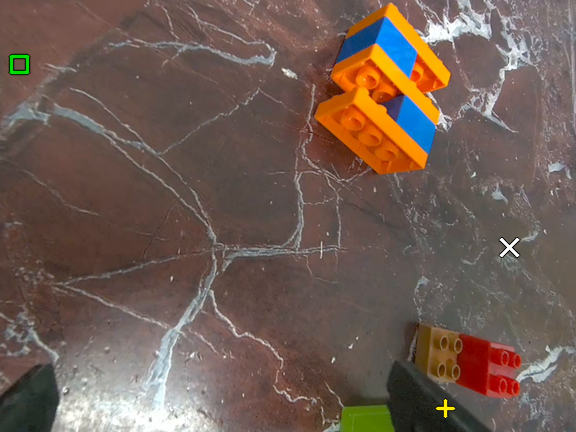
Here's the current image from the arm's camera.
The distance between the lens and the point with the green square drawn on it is 11.6 centimetres.
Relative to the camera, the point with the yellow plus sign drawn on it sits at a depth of 8.5 centimetres.
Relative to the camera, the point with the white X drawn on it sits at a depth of 34.6 centimetres.
